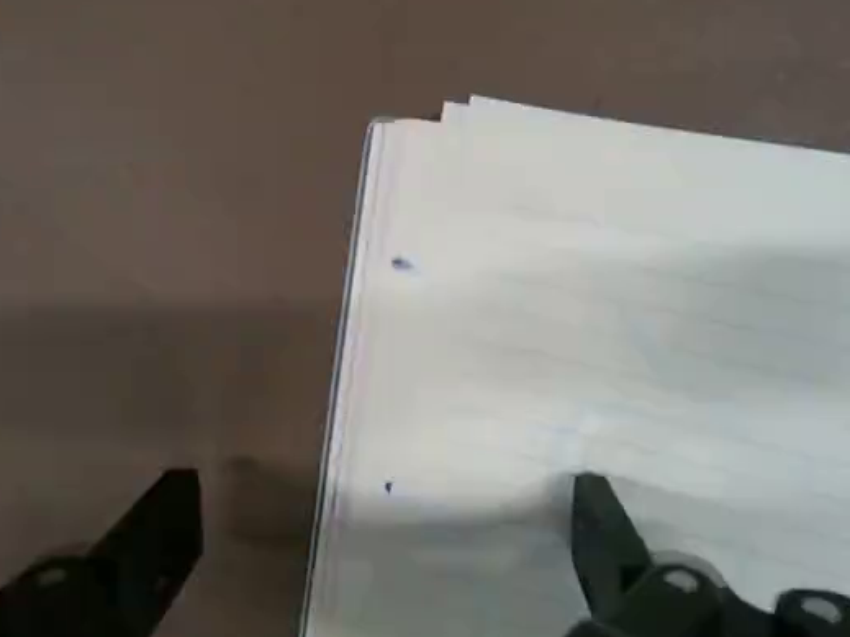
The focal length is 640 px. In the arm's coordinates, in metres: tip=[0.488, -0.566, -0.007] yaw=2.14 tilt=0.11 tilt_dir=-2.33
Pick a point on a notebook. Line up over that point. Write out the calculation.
Notebook: at (691, 316)
Going straight down, the gripper lands at: (390, 482)
Gap right in the image ≈ 0.068 m
Gap up in the image ≈ 0.042 m
Image right, in the arm's axes = (cos(yaw), sin(yaw)) = (cos(2.14), sin(2.14)) = (-0.539, 0.842)
Image up, in the arm's axes = (-sin(yaw), cos(yaw)) = (-0.842, -0.539)
Move = gap right × image right + gap up × image up = 0.068 × (-0.539, 0.842) + 0.042 × (-0.842, -0.539) = (-0.072, 0.035) m
Goal = tip + move = (0.488, -0.566) + (-0.072, 0.035) = (0.416, -0.531) m
Distance to move = √((-0.072)² + 0.035²) = 0.080 m
Lined up before moving (within 0.02 m)? 0.080 ≥ 0.02, so no
